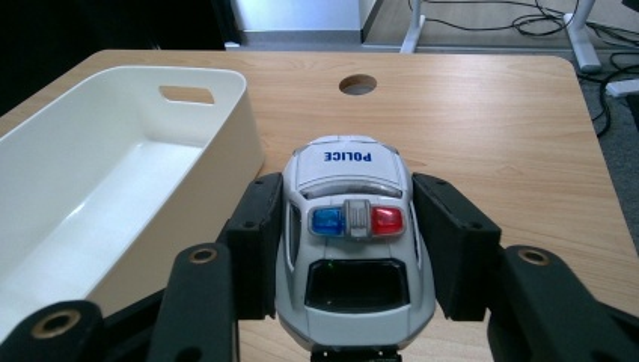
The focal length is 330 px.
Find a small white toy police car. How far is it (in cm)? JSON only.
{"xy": [356, 290], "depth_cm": 7.8}
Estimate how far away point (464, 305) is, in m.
0.075
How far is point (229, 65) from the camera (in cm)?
51.9
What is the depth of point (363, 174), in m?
0.089
